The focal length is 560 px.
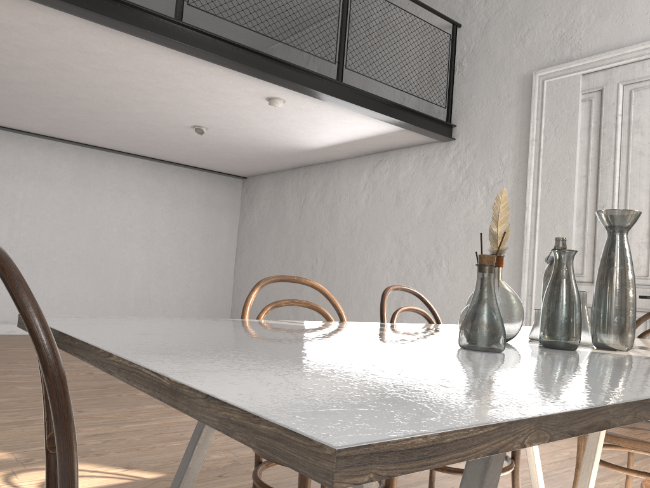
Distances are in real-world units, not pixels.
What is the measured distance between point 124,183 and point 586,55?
5834mm

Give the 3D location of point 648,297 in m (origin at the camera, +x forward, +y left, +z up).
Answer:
(4.09, -2.35, -0.35)

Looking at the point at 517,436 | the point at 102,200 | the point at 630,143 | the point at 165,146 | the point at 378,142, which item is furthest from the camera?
the point at 102,200

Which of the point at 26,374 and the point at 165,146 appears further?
the point at 165,146

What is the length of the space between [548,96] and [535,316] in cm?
382

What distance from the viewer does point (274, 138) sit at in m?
6.24

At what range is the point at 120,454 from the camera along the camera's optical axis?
8.99 feet

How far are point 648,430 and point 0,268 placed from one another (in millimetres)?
2232

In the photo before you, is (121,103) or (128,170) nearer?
(121,103)

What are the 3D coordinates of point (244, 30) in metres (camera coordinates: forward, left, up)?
(8.10, 1.17, 3.14)

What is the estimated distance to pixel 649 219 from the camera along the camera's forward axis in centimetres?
423

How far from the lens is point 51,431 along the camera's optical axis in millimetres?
982

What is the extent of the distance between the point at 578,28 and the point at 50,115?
525cm

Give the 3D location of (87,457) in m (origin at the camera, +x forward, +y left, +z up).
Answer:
(2.66, 1.12, -0.98)

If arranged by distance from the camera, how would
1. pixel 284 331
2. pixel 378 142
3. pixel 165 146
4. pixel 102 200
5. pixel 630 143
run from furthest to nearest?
pixel 102 200 > pixel 165 146 > pixel 378 142 > pixel 630 143 > pixel 284 331

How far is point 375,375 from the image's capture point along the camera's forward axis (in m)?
0.77

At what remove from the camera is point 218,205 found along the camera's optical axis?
863 cm

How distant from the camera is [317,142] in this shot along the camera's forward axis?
6264 millimetres

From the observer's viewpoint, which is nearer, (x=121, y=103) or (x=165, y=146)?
(x=121, y=103)

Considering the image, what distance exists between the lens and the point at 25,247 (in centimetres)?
695

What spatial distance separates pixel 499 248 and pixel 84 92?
476 centimetres

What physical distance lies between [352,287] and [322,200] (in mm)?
1297

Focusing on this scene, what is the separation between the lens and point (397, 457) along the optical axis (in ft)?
1.47
